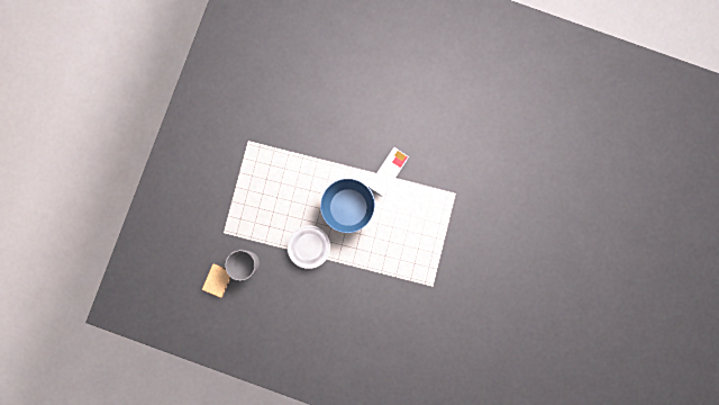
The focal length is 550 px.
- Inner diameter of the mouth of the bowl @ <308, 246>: 0.09m
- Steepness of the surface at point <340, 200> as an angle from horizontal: 1°
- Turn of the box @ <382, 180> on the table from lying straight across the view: 57°
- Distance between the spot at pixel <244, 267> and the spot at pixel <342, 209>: 0.25m
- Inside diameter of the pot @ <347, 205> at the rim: 0.11m
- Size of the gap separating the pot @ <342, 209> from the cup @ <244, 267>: 0.17m
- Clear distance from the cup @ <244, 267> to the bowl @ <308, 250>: 0.07m
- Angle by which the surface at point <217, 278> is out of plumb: 90°
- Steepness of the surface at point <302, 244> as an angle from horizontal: 2°
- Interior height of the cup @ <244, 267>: 0.06m
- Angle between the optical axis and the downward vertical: 3°
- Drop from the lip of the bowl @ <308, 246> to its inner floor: 0.02m
